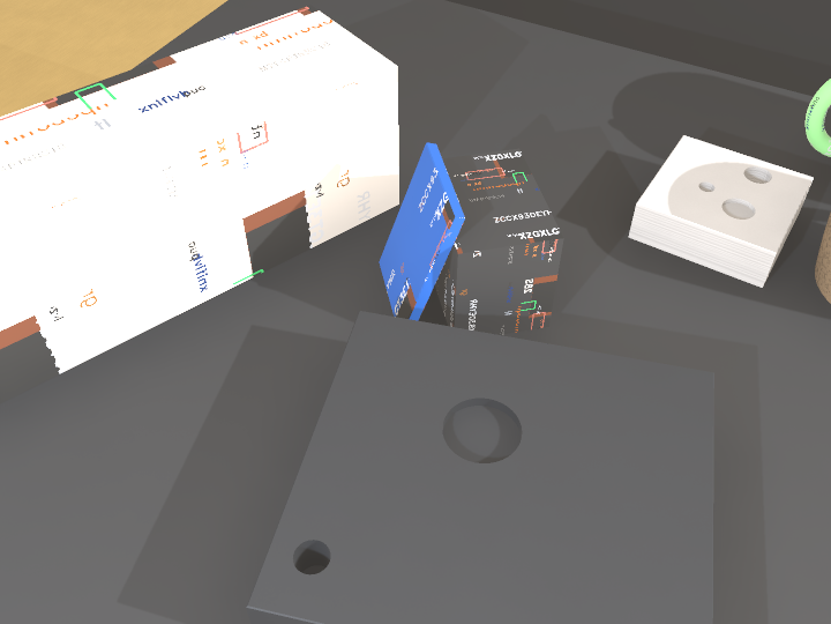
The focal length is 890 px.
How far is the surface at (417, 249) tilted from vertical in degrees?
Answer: 19°
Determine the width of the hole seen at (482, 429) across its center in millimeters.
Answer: 32mm
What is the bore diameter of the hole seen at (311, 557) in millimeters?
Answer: 14mm
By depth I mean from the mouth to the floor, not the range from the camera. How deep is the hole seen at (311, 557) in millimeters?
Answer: 20mm
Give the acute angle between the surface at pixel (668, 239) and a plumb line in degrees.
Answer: 0°
